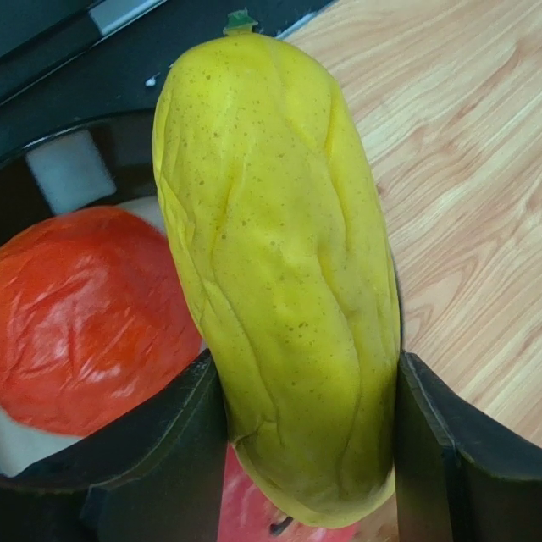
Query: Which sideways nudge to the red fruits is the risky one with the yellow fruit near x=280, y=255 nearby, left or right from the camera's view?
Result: Right.
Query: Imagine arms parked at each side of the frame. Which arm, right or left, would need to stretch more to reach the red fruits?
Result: Right.
